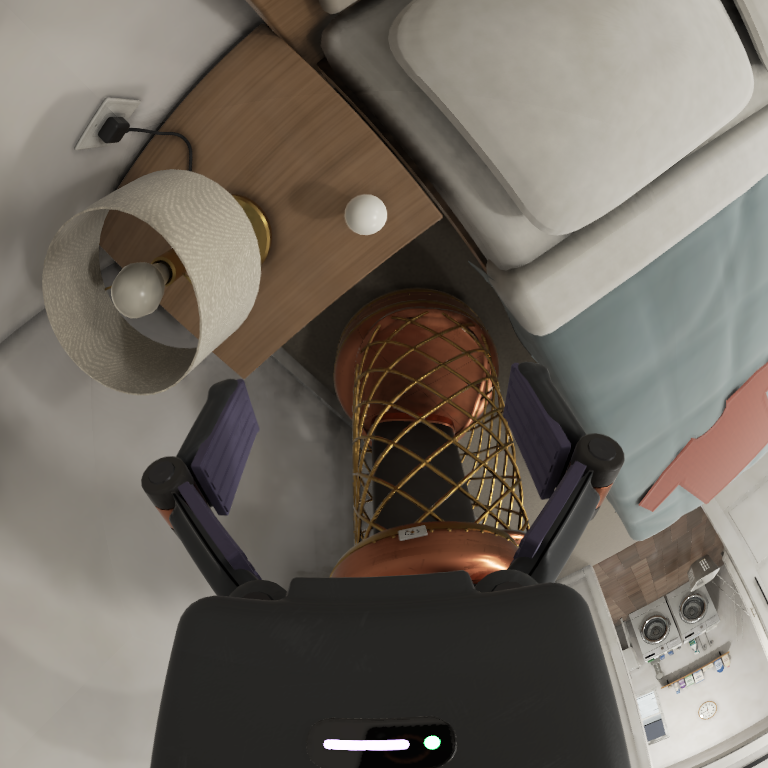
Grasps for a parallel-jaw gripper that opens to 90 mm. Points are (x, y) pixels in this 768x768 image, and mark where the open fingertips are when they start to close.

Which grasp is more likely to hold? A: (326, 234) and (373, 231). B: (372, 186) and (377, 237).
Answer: B

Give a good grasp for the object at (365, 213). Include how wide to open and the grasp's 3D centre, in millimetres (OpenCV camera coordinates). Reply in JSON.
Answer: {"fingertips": [[337, 211], [393, 215]], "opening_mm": 78, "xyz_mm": [-26, -239, 484]}

